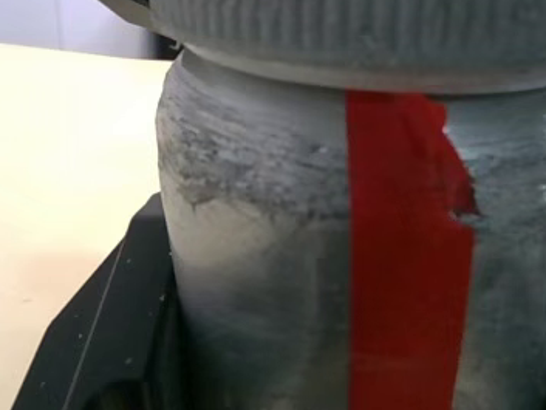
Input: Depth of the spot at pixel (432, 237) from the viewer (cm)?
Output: 5.5 cm.
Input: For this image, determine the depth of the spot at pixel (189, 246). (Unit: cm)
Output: 6.3 cm.
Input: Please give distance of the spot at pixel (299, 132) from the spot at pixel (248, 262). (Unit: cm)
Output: 1.3 cm.
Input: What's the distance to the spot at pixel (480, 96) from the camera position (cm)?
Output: 5.4 cm.
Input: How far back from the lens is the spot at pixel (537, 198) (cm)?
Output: 5.6 cm.
